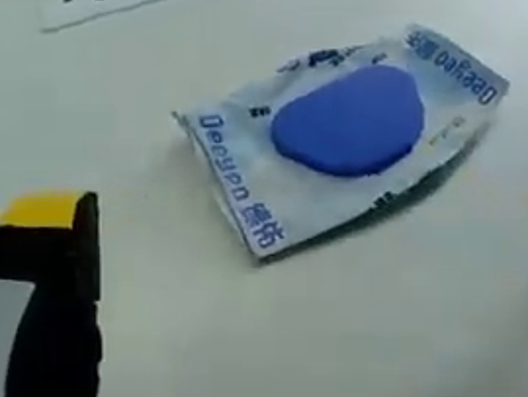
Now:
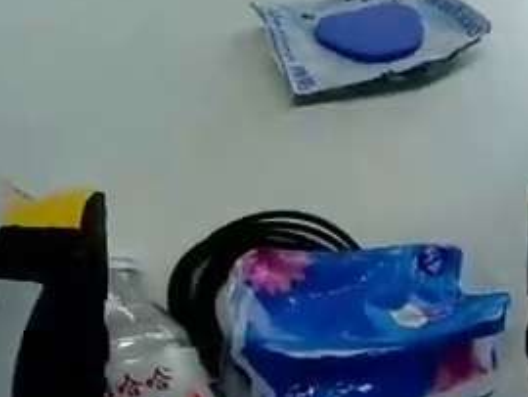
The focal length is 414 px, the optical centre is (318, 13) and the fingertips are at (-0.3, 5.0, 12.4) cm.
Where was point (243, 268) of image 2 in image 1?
out of view
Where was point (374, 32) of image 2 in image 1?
[356, 124]
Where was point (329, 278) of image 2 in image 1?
out of view
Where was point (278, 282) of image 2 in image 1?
out of view
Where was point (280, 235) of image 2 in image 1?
out of view
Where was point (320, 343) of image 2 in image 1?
out of view
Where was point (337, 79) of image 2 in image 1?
[312, 219]
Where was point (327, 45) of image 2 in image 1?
[292, 158]
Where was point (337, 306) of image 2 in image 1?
out of view
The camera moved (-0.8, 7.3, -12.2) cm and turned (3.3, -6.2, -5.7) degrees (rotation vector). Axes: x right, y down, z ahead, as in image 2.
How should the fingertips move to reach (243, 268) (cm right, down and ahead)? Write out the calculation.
In image 1: out of view, so can't triangulate
Depth ≈ 16.8 cm
Right of the camera ≈ -3.6 cm
Down from the camera ≈ 12.2 cm
From the fingertips = (right, down, depth) - fingertips = (-3.6, 12.2, 16.8) - (-0.3, 5.0, 12.4) = (-3.3, 7.2, 4.4) cm
If I closed now, would that point be between the fingertips? no
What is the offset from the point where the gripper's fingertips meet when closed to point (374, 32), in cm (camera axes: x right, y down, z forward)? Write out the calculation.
In image 1: (356, 124)
Lens distortion: small
Without the rotation = (356, 124) rotated by (-3.3, 6.2, 5.7) degrees = (390, 157)
Shift in y = 157 - 32 = 125 px
Pixels from centre = 157 - 13 = 144 px
Depth = (focal length * move down - pixels from centre * move ahead) / shift = (414 * 7.3 - 144 * (-12.2)) / 125 = (3022.2 - (-1756.8)) / 125 = 4779 / 125 = 38.2 cm
Right of the camera = (x - centre x) * depth / focal length = (374 - 318) * 38.2 / 414 = 5.2 cm
Down from the camera = (y - centre y) * depth / focal length = (32 - 13) * 38.2 / 414 = 1.8 cm
From the fingertips = (right, down, depth) - fingertips = (5.2, 1.8, 38.2) - (-0.3, 5.0, 12.4) = (5.5, -3.2, 25.8) cm
If I closed now, would that point be between the fingertips? no
